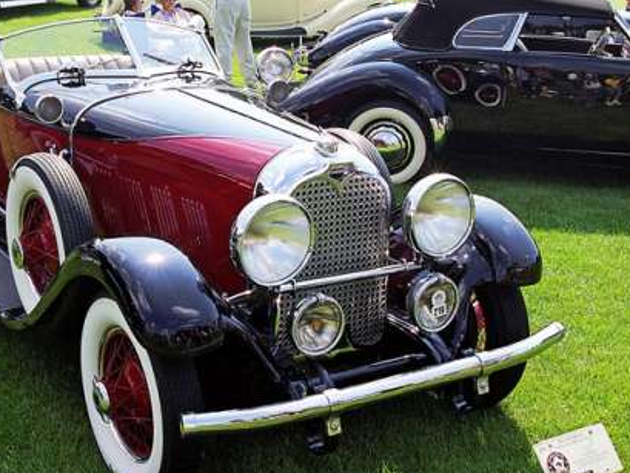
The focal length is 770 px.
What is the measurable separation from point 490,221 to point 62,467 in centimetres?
192

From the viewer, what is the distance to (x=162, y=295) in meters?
2.44

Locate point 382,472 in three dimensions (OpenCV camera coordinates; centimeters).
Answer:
(25, 86, 282)

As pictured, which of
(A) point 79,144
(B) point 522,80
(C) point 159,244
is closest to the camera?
(C) point 159,244

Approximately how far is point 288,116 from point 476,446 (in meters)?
1.63

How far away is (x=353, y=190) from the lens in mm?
2801

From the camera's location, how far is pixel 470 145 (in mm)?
6442

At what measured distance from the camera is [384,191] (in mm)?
2907

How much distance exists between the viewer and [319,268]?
9.15 ft

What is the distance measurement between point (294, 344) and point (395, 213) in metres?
0.99

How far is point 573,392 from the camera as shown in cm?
340

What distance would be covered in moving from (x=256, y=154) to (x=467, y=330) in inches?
45.8

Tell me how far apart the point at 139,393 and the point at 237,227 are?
2.37 feet

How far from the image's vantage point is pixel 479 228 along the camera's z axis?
316 cm

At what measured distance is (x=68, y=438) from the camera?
293cm

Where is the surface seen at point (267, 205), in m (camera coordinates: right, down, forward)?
(-0.15, -0.10, 2.48)

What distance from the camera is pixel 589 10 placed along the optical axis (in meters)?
6.28

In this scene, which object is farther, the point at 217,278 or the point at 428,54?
the point at 428,54

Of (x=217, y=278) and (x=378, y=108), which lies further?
(x=378, y=108)

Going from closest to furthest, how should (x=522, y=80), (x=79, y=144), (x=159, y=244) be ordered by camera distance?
(x=159, y=244) < (x=79, y=144) < (x=522, y=80)

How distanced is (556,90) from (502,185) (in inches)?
33.8

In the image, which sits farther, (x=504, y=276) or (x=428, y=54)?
(x=428, y=54)

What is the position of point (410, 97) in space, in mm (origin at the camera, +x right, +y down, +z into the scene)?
(757, -1101, 6126)
